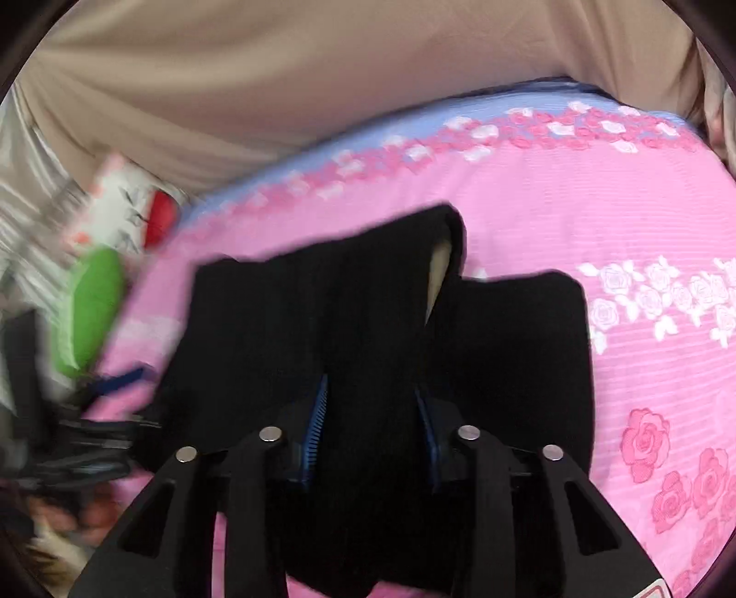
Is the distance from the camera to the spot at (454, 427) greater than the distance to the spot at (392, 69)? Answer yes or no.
No.
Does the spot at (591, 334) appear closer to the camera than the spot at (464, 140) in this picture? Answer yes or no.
Yes.
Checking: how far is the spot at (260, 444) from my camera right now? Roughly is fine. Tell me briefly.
Around 3 inches.
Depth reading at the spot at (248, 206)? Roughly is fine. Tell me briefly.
19 inches or so.
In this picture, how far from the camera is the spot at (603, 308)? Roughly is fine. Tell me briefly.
Estimated at 5 inches.
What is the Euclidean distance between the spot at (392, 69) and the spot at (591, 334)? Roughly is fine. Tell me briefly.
~15 inches
